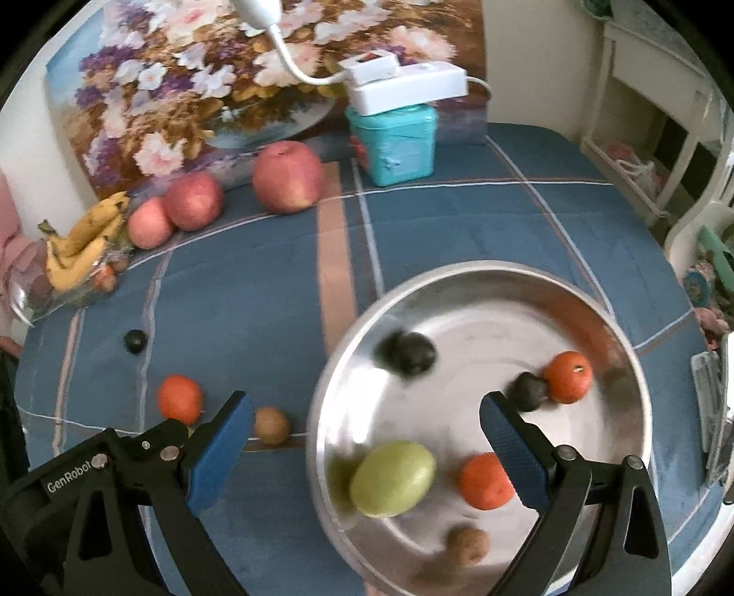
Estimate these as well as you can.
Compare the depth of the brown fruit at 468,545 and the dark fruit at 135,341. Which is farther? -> the dark fruit
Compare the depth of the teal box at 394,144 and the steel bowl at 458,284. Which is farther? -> the teal box
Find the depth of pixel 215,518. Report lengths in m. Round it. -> 0.15 m
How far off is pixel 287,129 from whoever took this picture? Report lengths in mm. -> 278 mm
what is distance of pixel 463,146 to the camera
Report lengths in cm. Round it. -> 31 cm
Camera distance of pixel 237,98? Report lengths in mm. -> 231 mm
